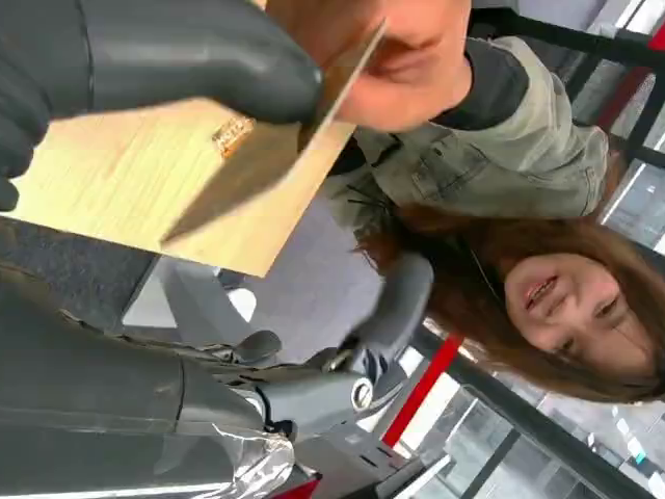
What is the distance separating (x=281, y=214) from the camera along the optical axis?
0.661 metres

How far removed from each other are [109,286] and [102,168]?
1.188m

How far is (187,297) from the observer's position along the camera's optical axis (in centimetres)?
149.8

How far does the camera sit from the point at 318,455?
3.742 feet

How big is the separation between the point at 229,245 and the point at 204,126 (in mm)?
182

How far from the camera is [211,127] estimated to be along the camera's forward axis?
1.626ft

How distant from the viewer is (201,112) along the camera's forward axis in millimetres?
476

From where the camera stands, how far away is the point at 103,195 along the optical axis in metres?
0.444

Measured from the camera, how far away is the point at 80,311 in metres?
1.458

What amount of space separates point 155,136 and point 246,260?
249 millimetres

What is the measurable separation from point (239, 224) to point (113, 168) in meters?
0.199

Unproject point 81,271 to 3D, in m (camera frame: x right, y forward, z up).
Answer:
(-0.775, 1.373, -0.069)

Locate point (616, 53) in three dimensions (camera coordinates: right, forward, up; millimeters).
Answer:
(602, 951, 415)

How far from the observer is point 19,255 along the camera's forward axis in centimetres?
121.6

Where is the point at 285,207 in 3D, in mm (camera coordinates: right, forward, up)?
(-69, 659, 61)

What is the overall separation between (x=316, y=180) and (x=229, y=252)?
0.558ft

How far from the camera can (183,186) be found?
1.674 feet
